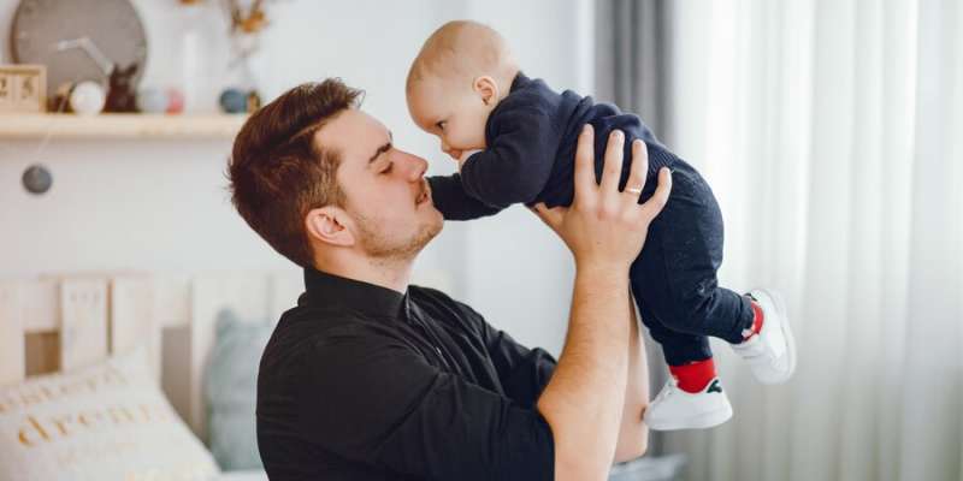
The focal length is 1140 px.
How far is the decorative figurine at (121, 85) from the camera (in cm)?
323.4
